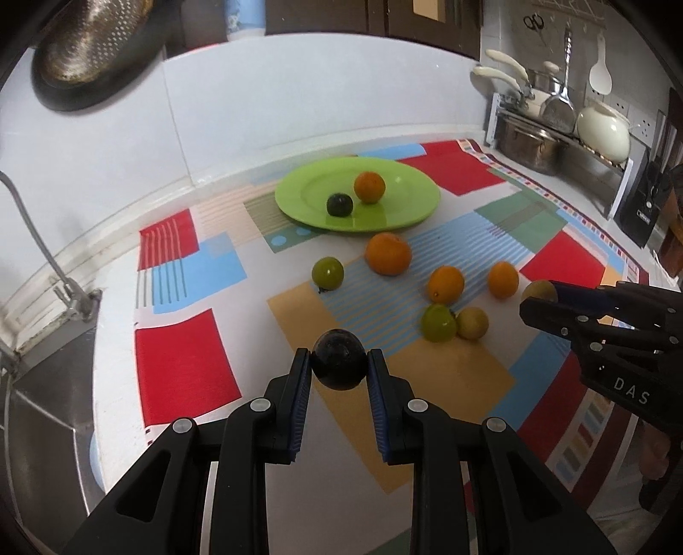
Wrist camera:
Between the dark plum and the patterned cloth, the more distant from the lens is the patterned cloth.
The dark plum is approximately 0.024 metres in width.
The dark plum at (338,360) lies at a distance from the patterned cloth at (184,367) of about 0.145 metres.
